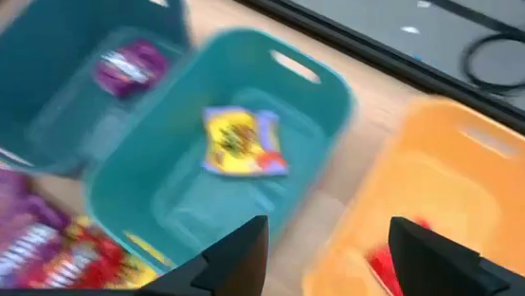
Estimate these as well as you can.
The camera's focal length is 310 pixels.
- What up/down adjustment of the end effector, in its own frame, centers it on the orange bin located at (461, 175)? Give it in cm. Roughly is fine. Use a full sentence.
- For the arm to point straight at the orange bin located at (461, 175), its up/down shift in the gripper's frame is 5 cm down.
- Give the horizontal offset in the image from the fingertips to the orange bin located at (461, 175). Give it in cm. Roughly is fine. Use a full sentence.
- Measured sideways from the fingers, the position of the orange bin located at (461, 175) is 15 cm to the right.
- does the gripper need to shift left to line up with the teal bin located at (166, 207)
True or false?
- true
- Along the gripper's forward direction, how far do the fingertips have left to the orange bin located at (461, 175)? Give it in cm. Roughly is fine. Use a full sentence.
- The approach-axis offset between the TCP and the orange bin located at (461, 175) is 19 cm.
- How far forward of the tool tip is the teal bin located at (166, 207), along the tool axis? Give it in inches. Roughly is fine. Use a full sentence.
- Only counting the approach direction, the teal bin located at (166, 207) is forward of the fingertip plane by 7 in.
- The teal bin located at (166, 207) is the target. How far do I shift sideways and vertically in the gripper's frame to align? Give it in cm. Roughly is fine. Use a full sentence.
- In the end effector's frame, pointing the fingers straight at the teal bin located at (166, 207) calls for a shift of 14 cm to the left and 8 cm down.
